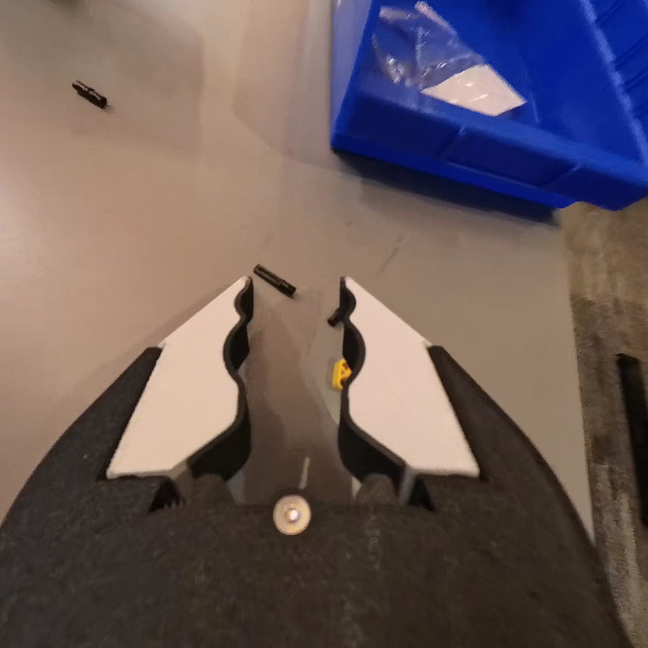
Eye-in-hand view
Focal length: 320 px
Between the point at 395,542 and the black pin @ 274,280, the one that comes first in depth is the point at 395,542.
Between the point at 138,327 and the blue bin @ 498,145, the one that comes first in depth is the point at 138,327.
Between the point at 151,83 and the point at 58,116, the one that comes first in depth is the point at 58,116.
